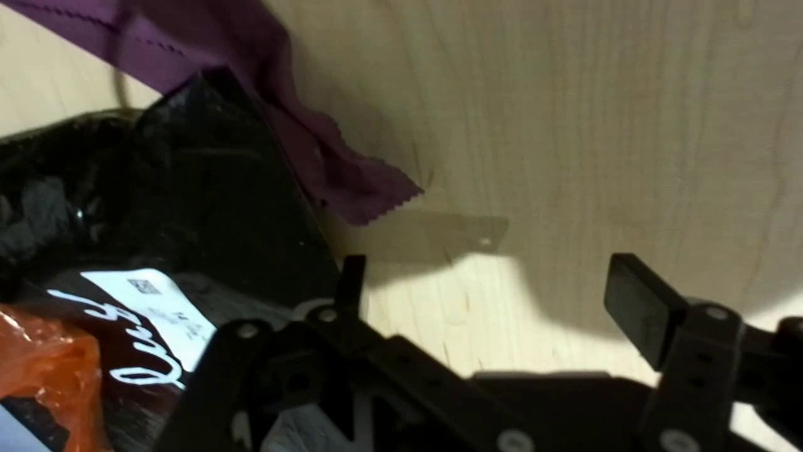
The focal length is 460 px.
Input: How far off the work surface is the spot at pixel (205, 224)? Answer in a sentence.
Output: Its height is 2.4 cm.
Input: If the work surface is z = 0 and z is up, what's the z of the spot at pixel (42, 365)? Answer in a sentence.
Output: Its height is 4.3 cm.
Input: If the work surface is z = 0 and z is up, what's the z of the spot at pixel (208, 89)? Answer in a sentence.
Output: It's 1.6 cm up.
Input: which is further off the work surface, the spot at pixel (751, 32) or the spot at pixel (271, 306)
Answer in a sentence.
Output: It's the spot at pixel (271, 306).
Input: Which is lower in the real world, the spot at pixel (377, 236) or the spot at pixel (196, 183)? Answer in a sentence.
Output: It's the spot at pixel (377, 236).
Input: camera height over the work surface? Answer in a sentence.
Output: It's 16.8 cm up.
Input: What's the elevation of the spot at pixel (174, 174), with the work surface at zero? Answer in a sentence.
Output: It's 2.3 cm up.
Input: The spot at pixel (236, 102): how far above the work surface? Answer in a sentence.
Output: It's 1.6 cm up.
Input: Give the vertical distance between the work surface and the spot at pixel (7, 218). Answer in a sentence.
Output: It's 2.8 cm up.
